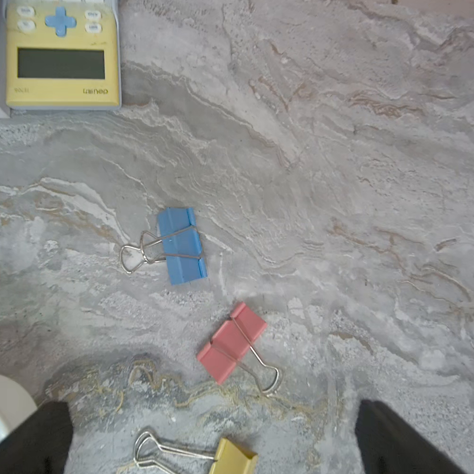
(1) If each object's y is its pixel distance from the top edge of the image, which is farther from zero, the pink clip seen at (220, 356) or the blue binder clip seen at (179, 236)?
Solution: the pink clip
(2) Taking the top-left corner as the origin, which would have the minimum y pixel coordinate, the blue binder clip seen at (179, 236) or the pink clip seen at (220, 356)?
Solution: the blue binder clip
